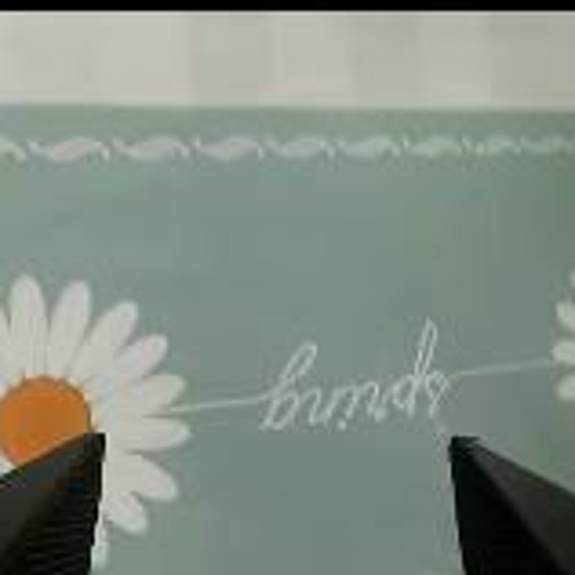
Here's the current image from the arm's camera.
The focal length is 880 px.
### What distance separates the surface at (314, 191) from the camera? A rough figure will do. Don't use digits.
four hundred three millimetres

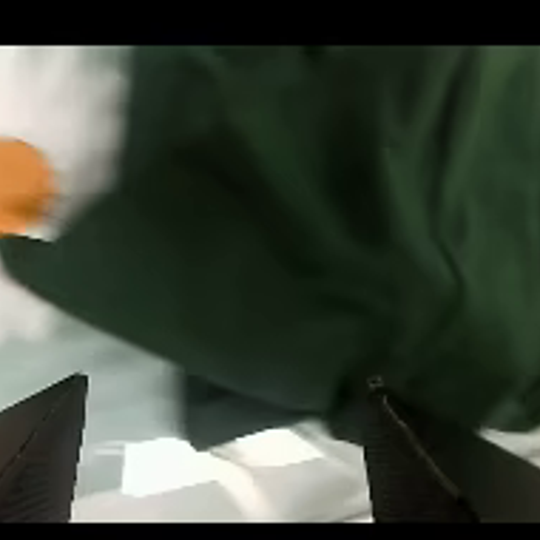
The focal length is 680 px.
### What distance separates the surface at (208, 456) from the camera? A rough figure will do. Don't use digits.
three hundred six millimetres

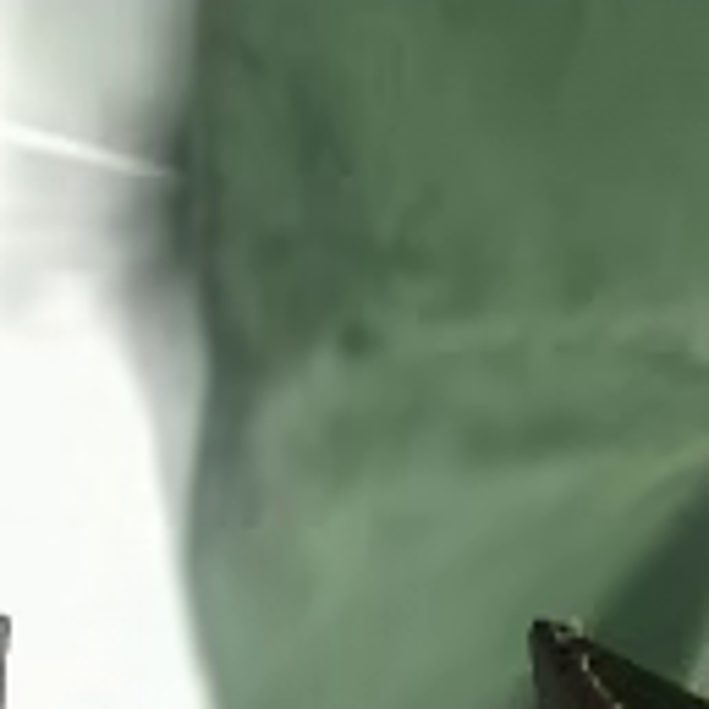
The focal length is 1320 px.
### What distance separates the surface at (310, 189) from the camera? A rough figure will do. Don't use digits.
one hundred eighty-one millimetres

